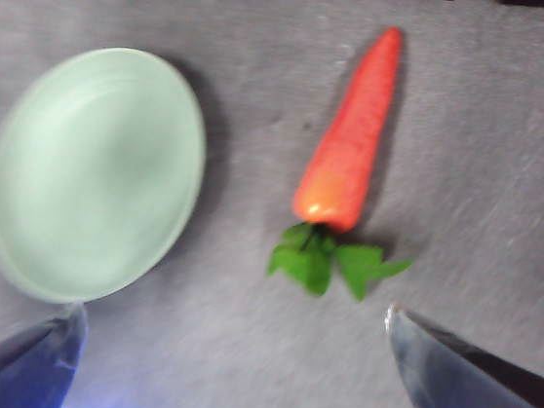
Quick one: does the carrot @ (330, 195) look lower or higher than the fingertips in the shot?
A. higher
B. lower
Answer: A
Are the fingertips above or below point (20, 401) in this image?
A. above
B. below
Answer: A
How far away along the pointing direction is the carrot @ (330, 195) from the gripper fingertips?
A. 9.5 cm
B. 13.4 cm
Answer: B
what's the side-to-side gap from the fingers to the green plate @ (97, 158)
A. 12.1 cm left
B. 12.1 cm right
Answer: A
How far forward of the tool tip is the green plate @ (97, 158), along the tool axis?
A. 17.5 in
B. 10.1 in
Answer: B
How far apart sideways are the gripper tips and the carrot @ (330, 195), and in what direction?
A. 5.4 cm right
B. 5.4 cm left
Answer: A
